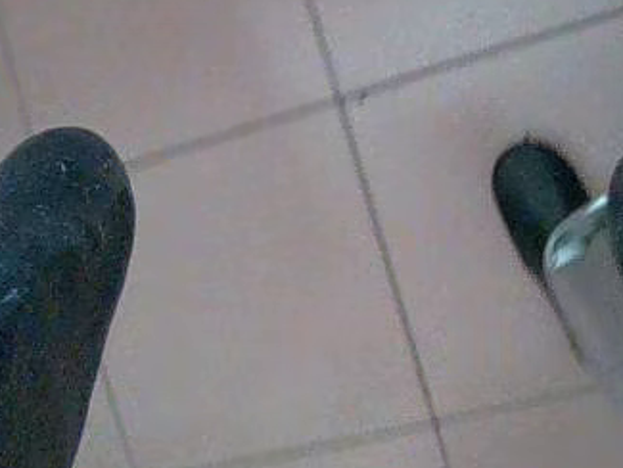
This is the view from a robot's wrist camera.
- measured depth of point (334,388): 71 cm
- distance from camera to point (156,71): 69 cm
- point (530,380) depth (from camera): 67 cm
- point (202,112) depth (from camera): 68 cm
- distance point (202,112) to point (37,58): 17 cm
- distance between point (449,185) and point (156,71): 28 cm
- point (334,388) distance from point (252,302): 11 cm
